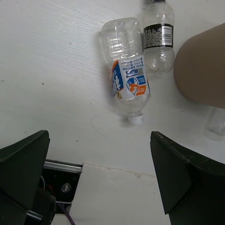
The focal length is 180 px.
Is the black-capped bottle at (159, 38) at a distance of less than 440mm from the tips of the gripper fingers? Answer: yes
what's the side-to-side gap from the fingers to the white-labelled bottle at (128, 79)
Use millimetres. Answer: 45mm to the right
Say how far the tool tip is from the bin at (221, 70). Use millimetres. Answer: 242mm
